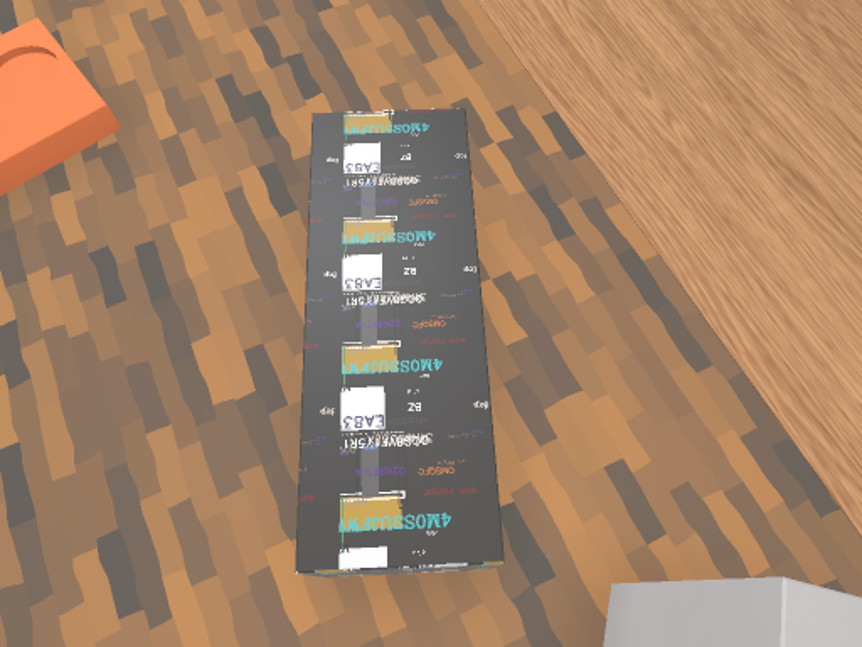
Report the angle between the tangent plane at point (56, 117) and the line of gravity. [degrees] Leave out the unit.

90

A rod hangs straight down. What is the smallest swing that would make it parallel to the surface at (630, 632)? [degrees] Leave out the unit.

0

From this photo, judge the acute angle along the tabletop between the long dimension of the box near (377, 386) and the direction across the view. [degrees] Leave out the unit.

87

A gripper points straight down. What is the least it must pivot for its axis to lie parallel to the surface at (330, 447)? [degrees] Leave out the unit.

90

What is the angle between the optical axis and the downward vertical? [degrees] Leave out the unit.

23

